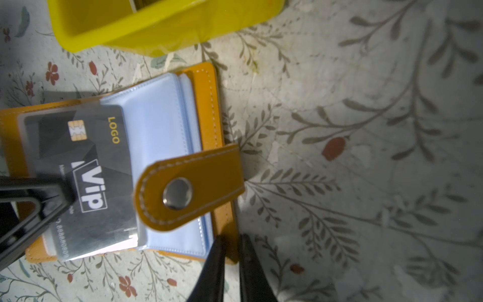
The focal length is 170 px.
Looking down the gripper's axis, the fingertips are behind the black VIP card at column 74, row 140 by 0.034 m.
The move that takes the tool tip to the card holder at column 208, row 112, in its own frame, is 0.011 m to the left, 0.063 m up and 0.024 m forward.
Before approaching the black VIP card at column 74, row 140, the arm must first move 0.096 m to the left and 0.045 m up.
